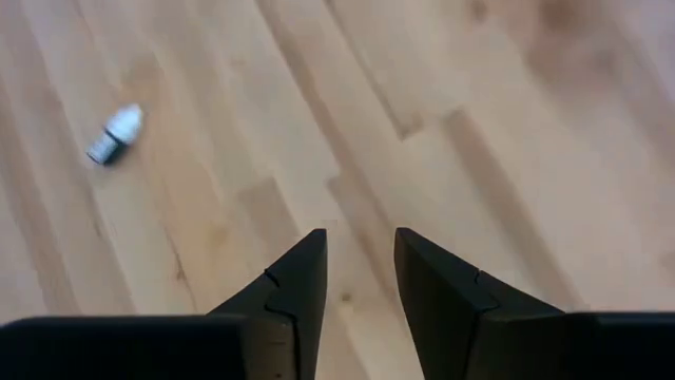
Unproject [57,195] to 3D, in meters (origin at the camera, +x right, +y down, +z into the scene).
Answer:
(-0.220, 0.005, 0.270)

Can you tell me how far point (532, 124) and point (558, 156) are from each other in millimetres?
25

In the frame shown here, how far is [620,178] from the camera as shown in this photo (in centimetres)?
19.8

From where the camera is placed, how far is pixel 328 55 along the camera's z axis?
0.24 metres

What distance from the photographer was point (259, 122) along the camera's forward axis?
0.24 meters

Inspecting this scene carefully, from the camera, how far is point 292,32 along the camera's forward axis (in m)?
0.24

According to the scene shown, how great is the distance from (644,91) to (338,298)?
22.1cm

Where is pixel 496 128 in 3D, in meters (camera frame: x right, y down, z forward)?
(0.100, -0.038, 0.213)

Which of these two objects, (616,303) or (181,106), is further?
(181,106)

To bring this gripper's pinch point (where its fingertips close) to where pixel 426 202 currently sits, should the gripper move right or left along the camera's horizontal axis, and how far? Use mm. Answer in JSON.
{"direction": "right", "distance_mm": 47}

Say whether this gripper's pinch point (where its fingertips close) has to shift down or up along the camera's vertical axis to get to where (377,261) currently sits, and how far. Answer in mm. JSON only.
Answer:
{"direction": "down", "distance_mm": 27}

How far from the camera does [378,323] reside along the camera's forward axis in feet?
0.71

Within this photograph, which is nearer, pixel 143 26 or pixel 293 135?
pixel 293 135

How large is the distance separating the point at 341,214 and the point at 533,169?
0.397ft

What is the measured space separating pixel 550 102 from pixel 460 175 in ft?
0.23

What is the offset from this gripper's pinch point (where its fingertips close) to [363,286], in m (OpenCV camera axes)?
(0.007, 0.044, 0.111)

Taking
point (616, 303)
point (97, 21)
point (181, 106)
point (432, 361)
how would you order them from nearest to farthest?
point (432, 361) → point (616, 303) → point (181, 106) → point (97, 21)

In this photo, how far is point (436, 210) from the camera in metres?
0.22

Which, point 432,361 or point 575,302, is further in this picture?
point 575,302

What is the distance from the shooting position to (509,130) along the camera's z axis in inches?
8.34

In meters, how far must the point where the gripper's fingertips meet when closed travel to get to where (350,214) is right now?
0.12

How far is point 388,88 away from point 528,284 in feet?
0.49

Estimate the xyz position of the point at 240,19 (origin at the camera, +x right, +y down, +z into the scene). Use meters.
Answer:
(-0.070, -0.125, 0.253)

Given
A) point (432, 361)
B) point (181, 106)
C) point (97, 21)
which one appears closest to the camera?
point (432, 361)

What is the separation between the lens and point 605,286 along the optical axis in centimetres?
19.5

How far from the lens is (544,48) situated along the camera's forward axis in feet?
0.70

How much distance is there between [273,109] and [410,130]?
0.10 m
